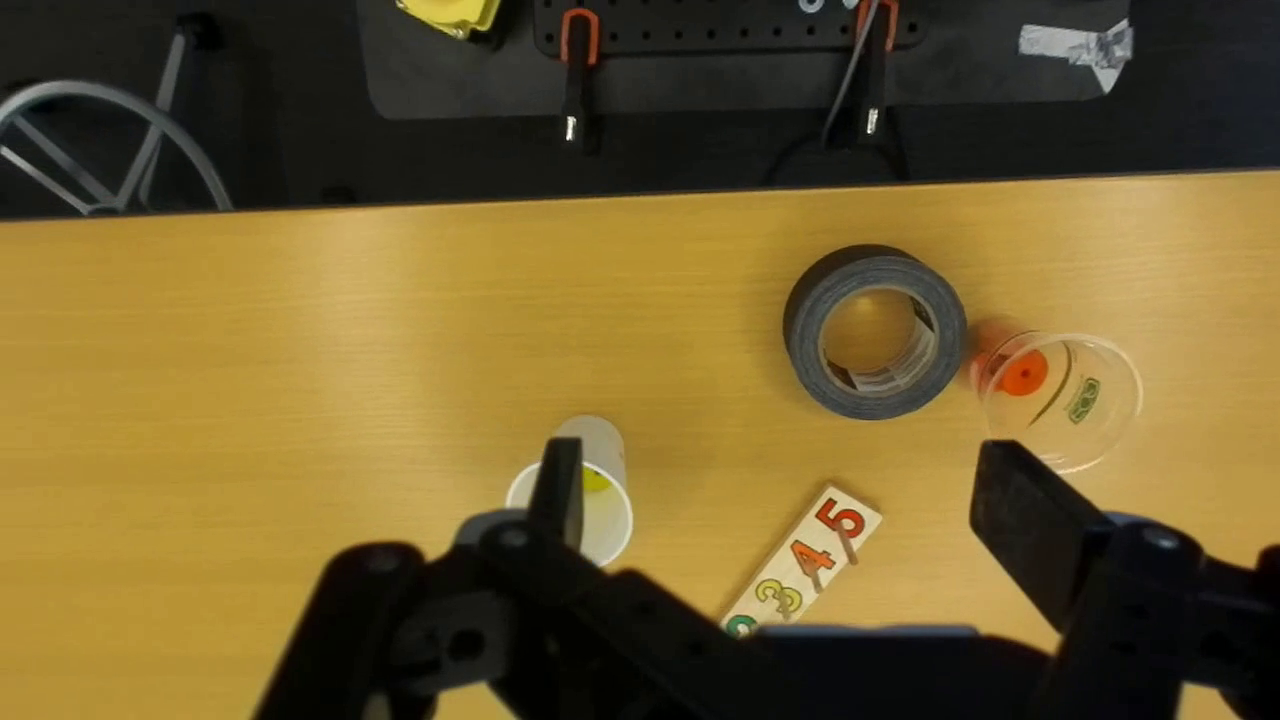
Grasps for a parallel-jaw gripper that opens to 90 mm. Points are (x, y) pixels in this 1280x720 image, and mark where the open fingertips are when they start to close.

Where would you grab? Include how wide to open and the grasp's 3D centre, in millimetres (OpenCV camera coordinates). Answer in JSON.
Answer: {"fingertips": [[897, 309], [953, 270]], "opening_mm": 46, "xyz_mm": [202, -54, 526]}

